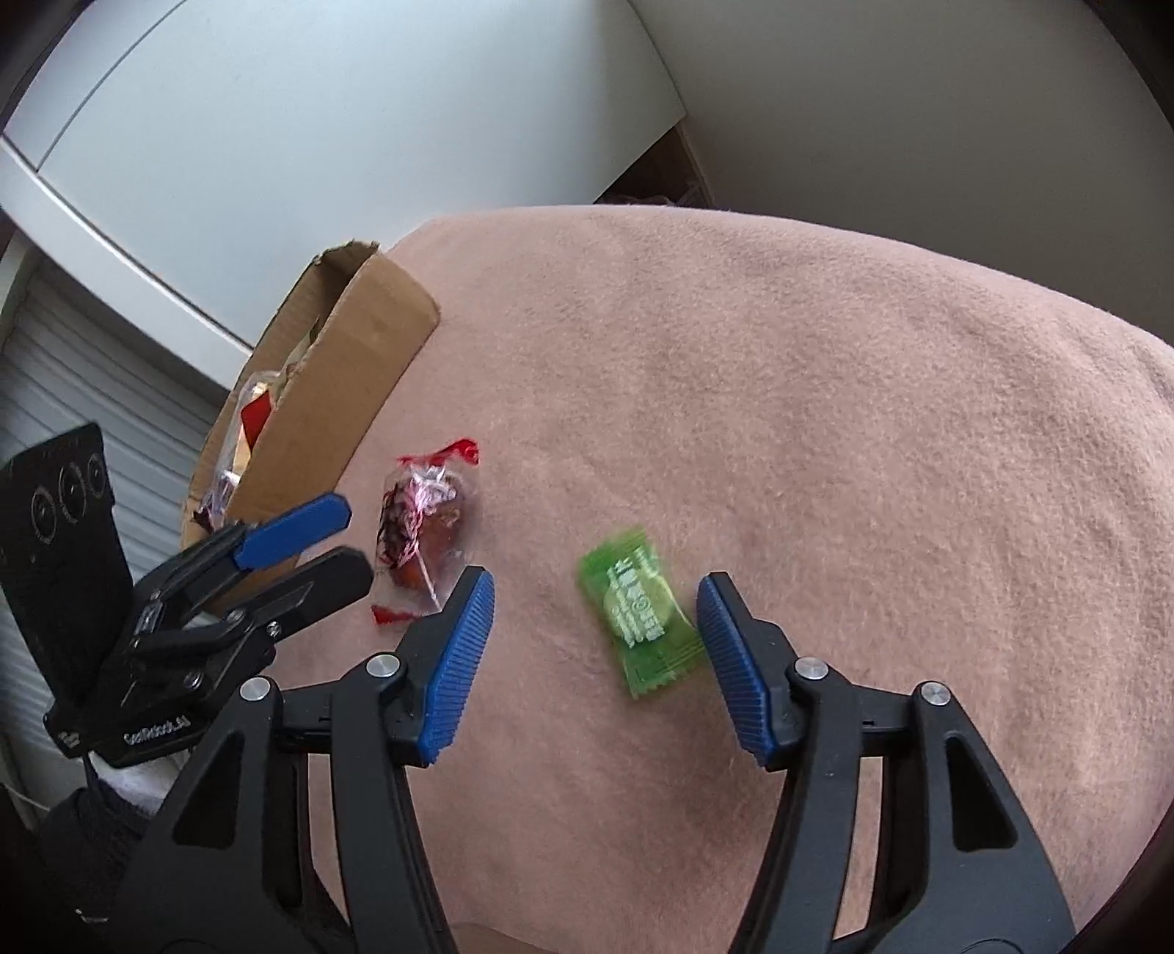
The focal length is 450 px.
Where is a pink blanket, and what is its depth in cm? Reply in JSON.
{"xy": [843, 439], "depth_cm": 11.6}
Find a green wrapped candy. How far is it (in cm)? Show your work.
Pixel: (642, 613)
Opposite edges: (605, 628), (674, 595)
Span in the image = √((674 − 605)² + (628 − 595)²) = 76 px
Real span ≈ 2.2 cm
Distance from the camera = focal length × real span ÷ span in the image = 450 × 2.2 ÷ 76 = 13.0 cm
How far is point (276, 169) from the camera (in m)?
0.245
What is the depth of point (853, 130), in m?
0.363
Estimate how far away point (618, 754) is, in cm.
11.0
